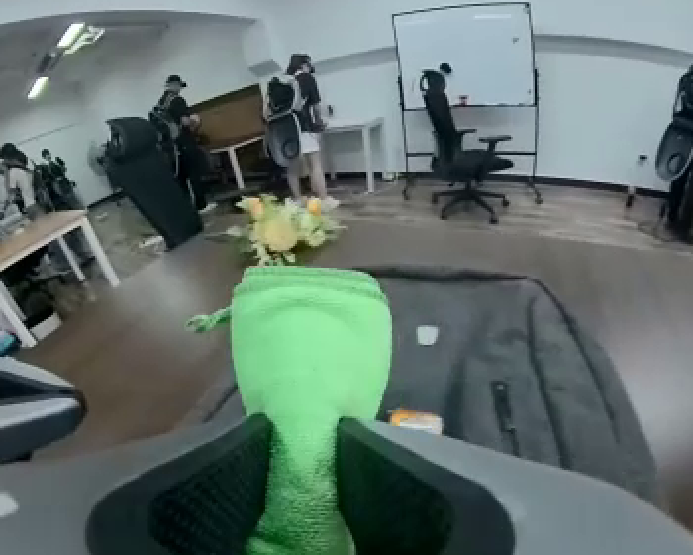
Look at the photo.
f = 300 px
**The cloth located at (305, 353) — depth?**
around 4.2 inches

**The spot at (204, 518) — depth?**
around 2.7 inches

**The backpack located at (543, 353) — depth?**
around 9.1 inches

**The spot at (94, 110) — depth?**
around 180.7 inches

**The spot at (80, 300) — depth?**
around 81.1 inches

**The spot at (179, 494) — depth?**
around 2.5 inches

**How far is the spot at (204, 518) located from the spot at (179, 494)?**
around 0.5 inches

